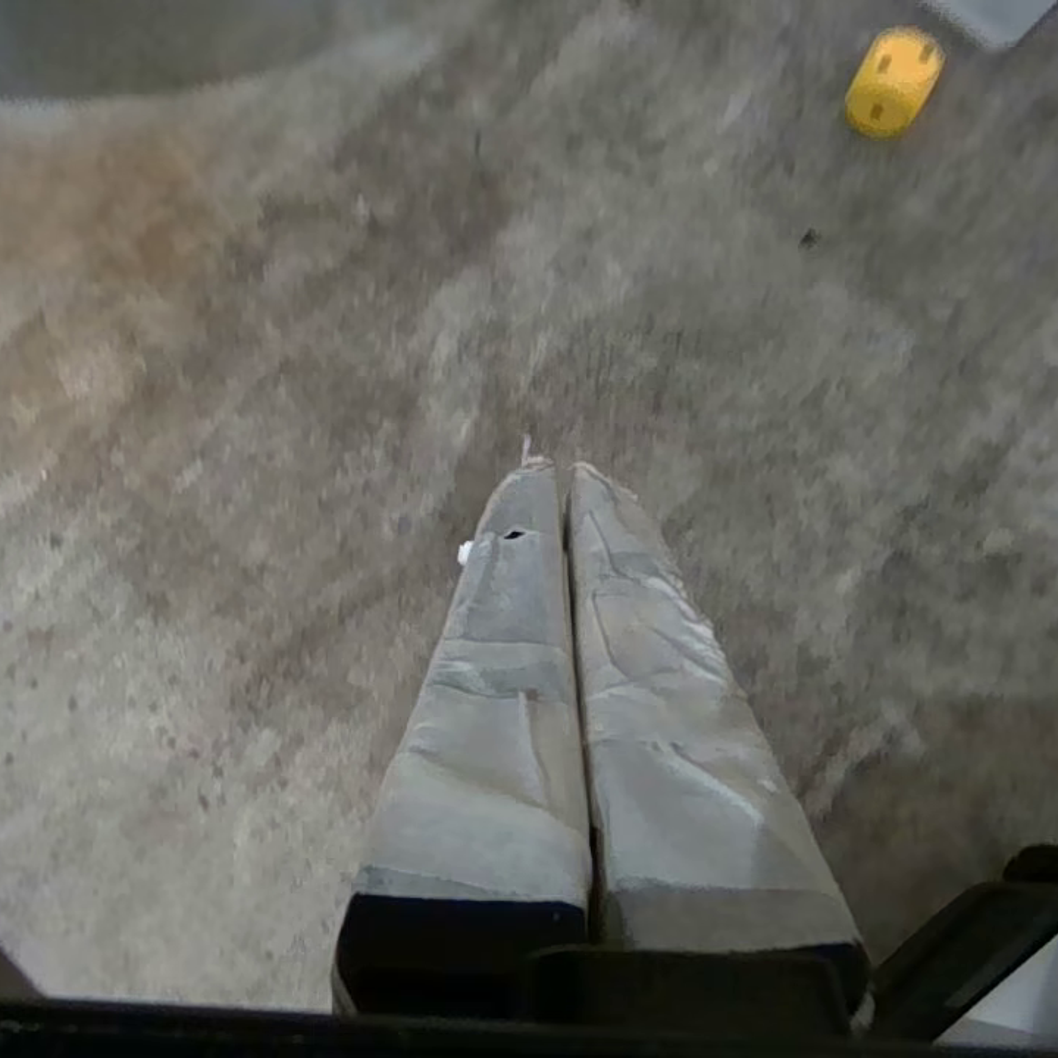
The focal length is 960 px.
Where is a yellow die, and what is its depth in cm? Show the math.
Pixel: (897, 78)
Edge pixels: (861, 67), (926, 99)
Span in pixels = sqrt((926 - 861)^2 + (99 - 67)^2) = 72 px
Physical span: about 4.9 cm
Depth = focal length * physical span / span in pixels = 960 * 4.9 / 72 = 65.3 cm
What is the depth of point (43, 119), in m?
0.72
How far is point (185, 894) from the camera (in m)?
0.61
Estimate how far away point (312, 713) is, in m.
0.63
